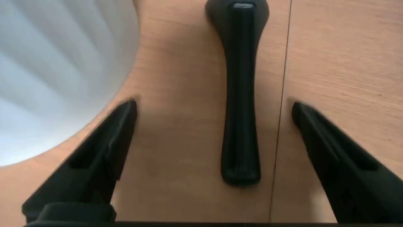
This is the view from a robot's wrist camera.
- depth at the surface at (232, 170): 4.7 inches
